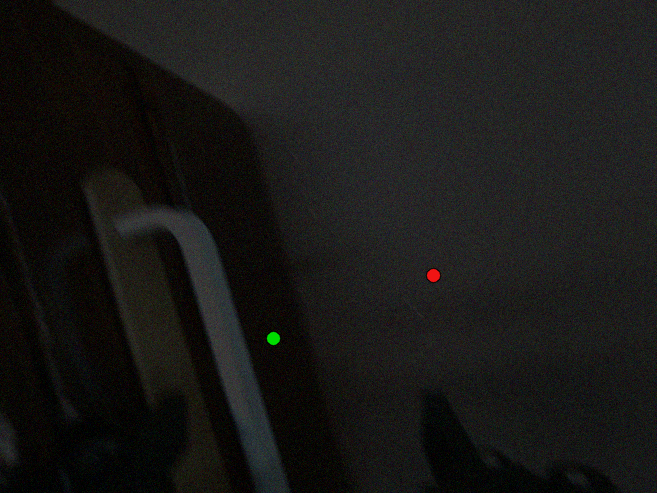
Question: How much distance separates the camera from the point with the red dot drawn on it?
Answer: 278 mm

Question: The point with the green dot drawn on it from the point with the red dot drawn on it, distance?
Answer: 118 mm

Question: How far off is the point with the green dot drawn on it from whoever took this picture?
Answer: 240 mm

